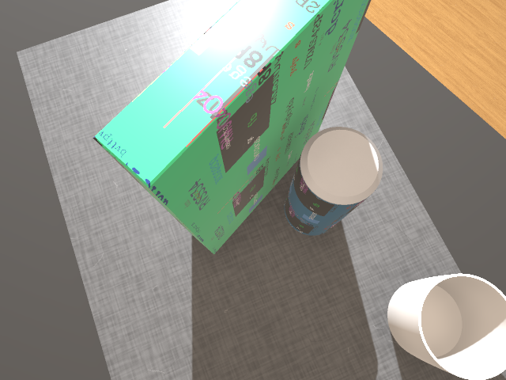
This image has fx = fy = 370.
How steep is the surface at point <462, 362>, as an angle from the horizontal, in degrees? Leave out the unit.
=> 88
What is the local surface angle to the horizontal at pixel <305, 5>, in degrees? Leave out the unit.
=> 0
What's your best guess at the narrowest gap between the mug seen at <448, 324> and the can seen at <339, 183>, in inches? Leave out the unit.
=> 3.1
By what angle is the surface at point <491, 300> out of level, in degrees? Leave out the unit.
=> 89
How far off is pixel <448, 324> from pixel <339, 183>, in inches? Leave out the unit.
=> 7.9
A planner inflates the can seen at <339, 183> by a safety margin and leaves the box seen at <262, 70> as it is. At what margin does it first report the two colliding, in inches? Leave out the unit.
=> 0.6
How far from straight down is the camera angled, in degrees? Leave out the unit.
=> 16
